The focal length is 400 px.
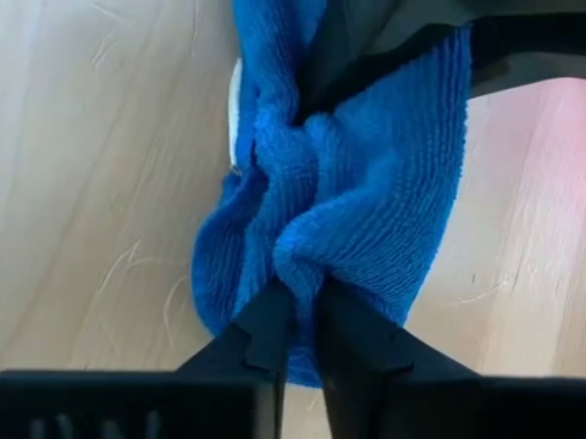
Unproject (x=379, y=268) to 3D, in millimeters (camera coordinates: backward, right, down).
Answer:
(-93, 20, 11)

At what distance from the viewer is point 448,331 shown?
0.140 meters

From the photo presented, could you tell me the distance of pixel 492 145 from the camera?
0.490 feet

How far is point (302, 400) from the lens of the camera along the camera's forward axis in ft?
0.374

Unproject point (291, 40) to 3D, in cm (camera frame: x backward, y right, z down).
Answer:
(-10.6, -0.1, -4.8)

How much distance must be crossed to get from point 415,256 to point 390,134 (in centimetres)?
2.9

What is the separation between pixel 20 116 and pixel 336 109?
0.073 metres

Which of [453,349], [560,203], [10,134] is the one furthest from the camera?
[560,203]

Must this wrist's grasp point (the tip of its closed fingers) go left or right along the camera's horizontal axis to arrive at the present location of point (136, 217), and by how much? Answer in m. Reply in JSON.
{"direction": "left", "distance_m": 0.039}

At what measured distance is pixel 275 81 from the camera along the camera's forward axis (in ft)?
0.341

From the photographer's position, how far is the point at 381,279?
95 mm

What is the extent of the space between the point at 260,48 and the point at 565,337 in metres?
0.169

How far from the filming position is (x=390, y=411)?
0.056m

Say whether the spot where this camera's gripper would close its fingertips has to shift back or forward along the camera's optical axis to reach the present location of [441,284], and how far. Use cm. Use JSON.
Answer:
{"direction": "forward", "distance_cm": 2.9}

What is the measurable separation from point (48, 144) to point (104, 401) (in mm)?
69

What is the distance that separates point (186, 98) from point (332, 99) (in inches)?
1.44

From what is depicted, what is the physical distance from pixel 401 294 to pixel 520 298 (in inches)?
3.39

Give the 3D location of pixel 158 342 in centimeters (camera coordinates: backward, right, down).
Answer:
(-9.4, -3.3, 3.0)

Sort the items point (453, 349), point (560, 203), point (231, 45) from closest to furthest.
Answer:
point (231, 45) → point (453, 349) → point (560, 203)

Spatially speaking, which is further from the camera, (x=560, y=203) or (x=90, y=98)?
(x=560, y=203)

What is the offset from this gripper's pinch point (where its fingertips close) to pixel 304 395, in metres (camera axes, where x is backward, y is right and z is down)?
(-0.005, 0.001, 0.031)

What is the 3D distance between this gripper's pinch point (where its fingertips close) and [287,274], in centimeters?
2.1

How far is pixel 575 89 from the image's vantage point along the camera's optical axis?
0.567 ft

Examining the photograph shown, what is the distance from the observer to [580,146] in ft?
0.573

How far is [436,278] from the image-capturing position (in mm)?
137

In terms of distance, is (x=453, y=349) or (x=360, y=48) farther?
(x=453, y=349)

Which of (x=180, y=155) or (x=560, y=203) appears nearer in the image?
(x=180, y=155)
